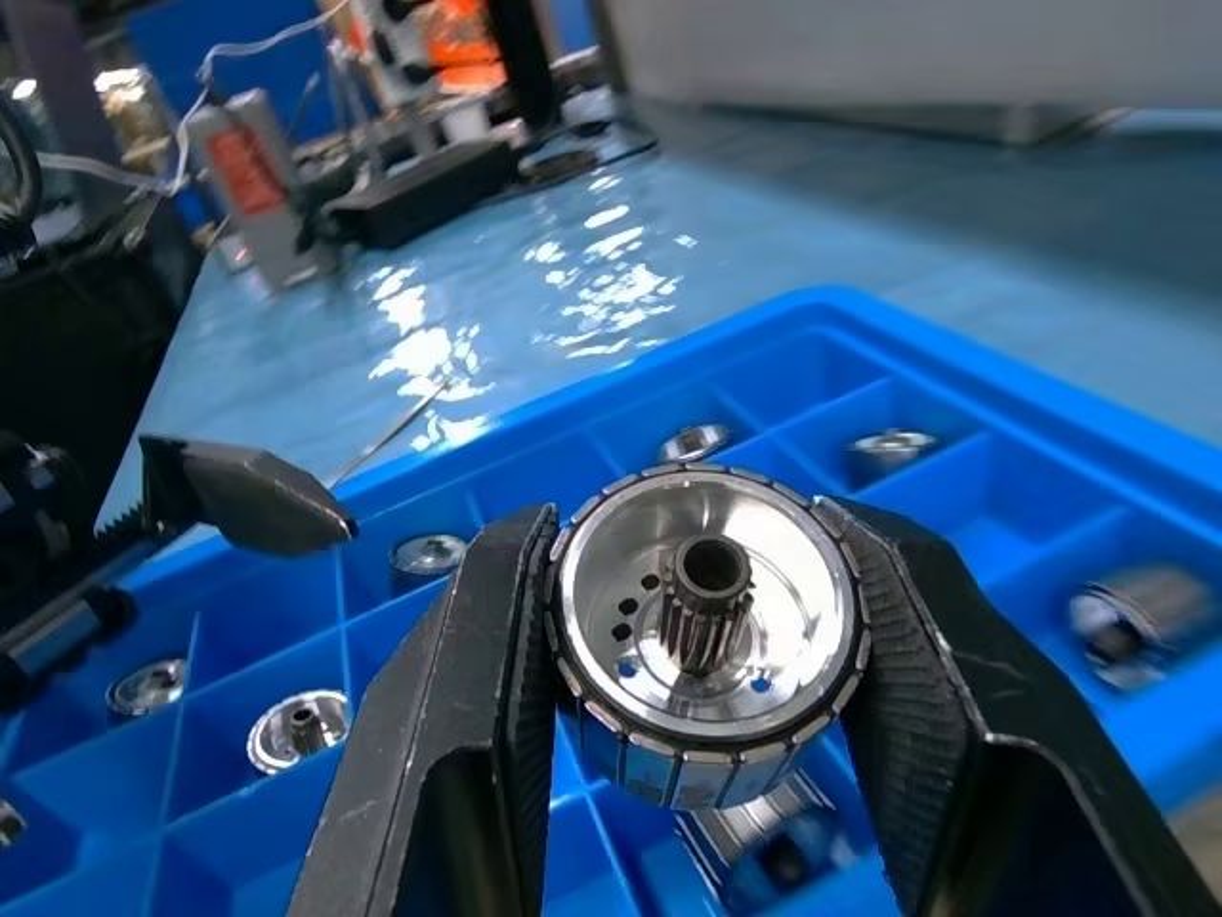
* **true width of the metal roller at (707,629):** 3.2 centimeters.
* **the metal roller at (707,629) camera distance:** 7.6 centimeters.
